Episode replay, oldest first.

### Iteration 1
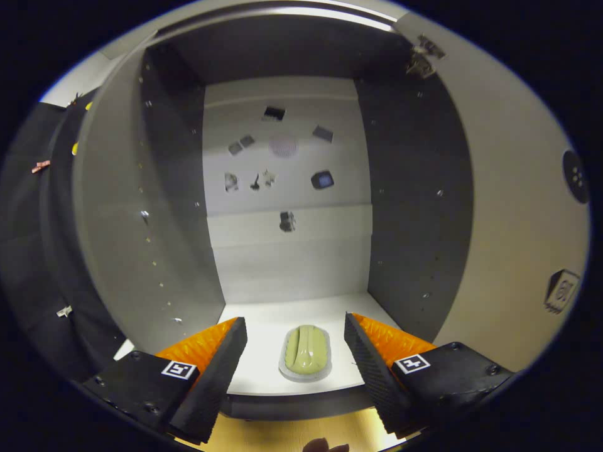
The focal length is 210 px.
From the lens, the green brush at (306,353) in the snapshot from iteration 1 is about 22 centimetres away.
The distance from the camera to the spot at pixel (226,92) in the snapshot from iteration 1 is 35 centimetres.

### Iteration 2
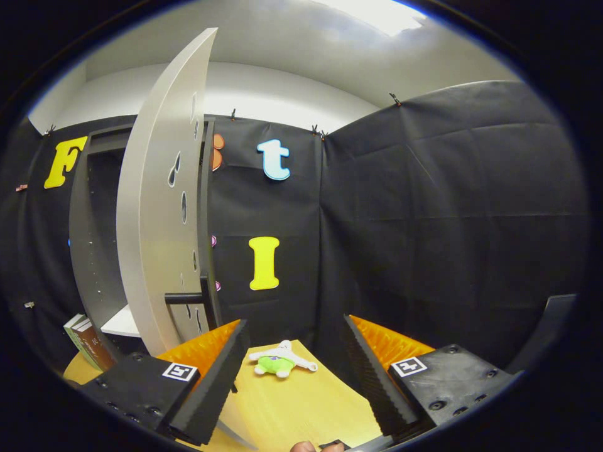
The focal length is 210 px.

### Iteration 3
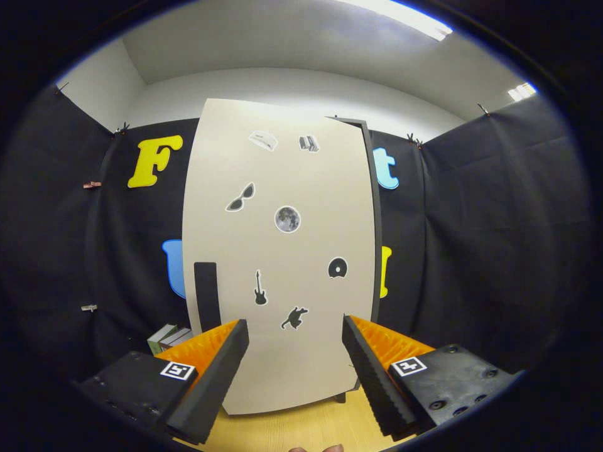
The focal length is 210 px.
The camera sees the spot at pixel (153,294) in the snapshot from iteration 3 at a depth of 67 centimetres.
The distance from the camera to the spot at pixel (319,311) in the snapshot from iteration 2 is 133 centimetres.
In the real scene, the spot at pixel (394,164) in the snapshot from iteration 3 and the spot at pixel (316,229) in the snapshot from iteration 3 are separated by 109 centimetres, point to point.
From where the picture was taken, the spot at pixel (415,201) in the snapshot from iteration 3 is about 118 centimetres away.
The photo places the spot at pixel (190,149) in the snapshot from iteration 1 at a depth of 31 centimetres.
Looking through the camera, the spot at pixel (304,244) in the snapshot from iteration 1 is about 42 centimetres away.
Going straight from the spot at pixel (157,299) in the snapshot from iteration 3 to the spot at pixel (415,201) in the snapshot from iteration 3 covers 154 centimetres.
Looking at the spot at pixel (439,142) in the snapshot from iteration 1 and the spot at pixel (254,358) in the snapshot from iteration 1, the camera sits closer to the spot at pixel (439,142) in the snapshot from iteration 1.
